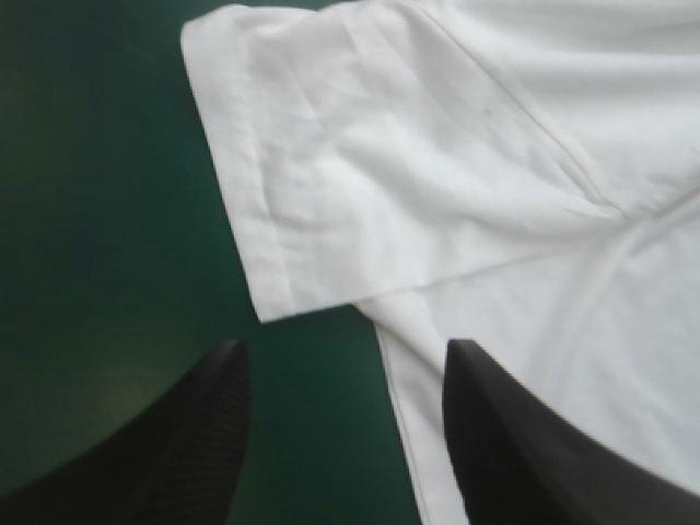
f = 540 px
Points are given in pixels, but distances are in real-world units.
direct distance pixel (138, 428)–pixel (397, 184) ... 21.1 cm.
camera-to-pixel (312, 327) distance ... 27.6 cm.
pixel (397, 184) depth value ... 27.7 cm.
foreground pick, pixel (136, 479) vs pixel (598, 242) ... Pixel (136, 479).
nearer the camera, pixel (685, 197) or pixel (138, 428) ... Pixel (138, 428).
